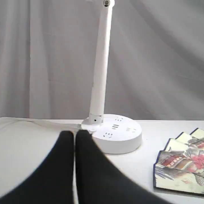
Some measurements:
depth from camera for pixel (165, 69) -> The estimated depth of pixel (165, 69) from the camera is 1.64 m.
What's nearer the camera in this picture, pixel (55, 9) or pixel (194, 175)? -> Weighing pixel (55, 9) against pixel (194, 175) for camera distance, the nearer is pixel (194, 175).
Is pixel (162, 81) farther from the camera than pixel (16, 95)? Reply YES or NO. -> YES
What depth does the camera see pixel (176, 34) at? -> As far as I can tell, pixel (176, 34) is 1.58 m from the camera.
What depth would a depth sensor at the camera report for pixel (167, 67)? -> Along the camera's viewing axis, pixel (167, 67) is 1.64 m out.
